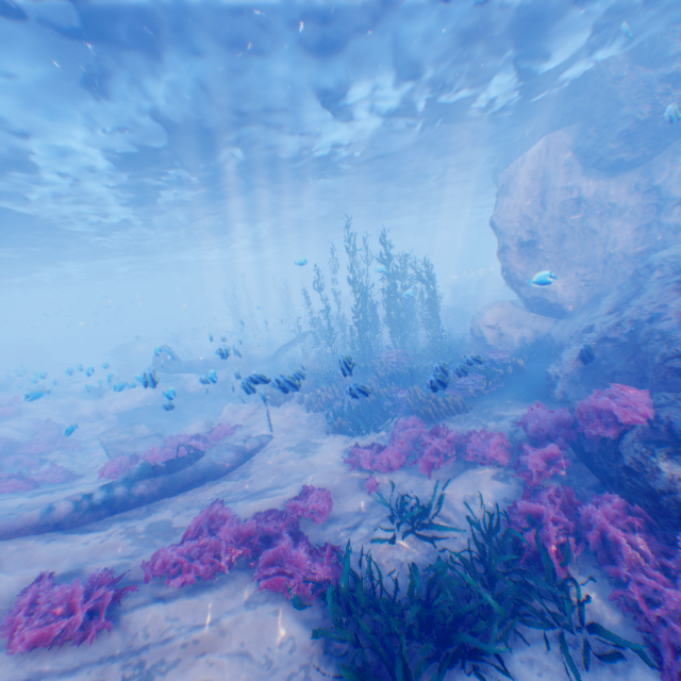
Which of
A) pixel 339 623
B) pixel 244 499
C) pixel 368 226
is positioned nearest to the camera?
pixel 339 623

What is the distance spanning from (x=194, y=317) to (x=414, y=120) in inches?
2295

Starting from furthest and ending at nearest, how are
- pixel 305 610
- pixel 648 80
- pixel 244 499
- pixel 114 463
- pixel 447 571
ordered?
pixel 648 80, pixel 114 463, pixel 244 499, pixel 447 571, pixel 305 610

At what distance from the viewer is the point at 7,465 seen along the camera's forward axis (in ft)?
46.8

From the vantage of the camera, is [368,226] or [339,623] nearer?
[339,623]

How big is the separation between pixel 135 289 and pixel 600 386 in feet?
259

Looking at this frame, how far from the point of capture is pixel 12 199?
18.2 meters

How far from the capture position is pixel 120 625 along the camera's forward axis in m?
5.14

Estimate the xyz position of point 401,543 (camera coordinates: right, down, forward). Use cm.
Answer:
(120, 398, 668)

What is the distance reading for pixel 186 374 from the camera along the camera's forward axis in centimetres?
2762

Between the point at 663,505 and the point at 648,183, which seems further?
the point at 648,183

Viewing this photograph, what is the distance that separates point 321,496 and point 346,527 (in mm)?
1080

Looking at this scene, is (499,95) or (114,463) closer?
(114,463)

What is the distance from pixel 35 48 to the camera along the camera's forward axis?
30.1 ft

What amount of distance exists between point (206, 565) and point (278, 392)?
10664 mm

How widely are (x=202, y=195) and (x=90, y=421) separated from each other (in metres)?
15.9

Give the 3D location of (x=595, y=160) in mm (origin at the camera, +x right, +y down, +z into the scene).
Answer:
(10852, -7680, 14500)

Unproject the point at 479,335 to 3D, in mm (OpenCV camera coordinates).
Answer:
(6563, -226, 16094)

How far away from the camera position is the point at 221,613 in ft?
17.9

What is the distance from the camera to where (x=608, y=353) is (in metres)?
9.67

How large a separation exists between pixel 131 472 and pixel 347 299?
4290 cm

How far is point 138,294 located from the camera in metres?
79.8

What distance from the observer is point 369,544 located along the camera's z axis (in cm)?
681
